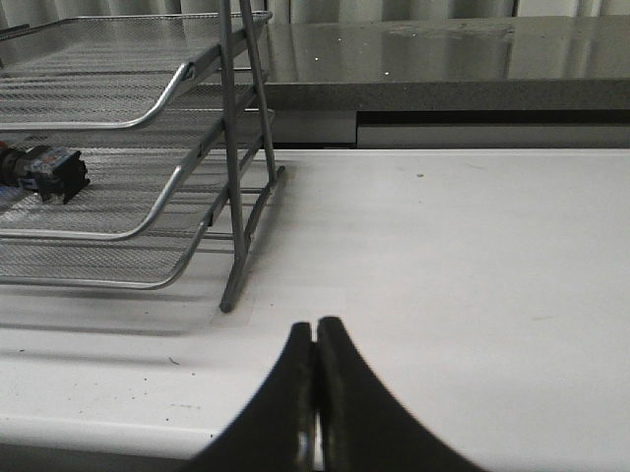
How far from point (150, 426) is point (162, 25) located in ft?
1.585

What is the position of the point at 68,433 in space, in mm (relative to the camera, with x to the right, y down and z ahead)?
(-152, 130, 305)

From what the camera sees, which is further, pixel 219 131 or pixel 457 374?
pixel 219 131

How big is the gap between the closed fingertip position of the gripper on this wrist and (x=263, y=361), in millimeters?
240

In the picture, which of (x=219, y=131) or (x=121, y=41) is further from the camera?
(x=121, y=41)

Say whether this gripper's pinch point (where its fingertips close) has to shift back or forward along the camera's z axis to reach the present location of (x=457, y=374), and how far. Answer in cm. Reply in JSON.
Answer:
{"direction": "forward", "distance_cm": 21.0}

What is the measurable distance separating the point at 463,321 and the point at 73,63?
0.454 meters

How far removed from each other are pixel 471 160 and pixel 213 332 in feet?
1.358

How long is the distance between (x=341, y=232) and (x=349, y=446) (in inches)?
16.86

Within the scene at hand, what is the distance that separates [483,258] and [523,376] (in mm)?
139

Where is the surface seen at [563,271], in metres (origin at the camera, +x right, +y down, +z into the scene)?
(0.216, 0.040, 0.419)

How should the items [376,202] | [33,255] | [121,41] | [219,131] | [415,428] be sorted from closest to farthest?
[415,428], [219,131], [33,255], [376,202], [121,41]

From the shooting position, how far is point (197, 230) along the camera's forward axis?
1.207 ft

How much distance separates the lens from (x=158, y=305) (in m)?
0.402

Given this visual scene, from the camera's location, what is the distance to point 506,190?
554 millimetres

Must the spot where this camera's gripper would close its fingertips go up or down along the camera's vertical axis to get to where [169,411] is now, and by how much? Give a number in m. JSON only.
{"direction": "down", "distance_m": 0.087}

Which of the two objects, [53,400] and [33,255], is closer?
[53,400]

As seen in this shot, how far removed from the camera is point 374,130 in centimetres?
66.6

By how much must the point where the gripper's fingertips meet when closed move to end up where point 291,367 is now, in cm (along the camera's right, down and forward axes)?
(-0.7, -0.6, -2.7)

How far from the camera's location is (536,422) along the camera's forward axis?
29.3 centimetres

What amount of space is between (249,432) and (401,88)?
60.6cm

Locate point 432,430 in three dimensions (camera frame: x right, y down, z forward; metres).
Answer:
(0.072, 0.123, 0.291)

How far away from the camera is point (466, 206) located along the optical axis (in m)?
0.524

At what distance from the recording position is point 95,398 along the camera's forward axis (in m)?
0.323

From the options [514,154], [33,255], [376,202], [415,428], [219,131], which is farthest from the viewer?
[514,154]

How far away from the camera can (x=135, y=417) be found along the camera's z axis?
309mm

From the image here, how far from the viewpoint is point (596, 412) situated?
0.974 ft
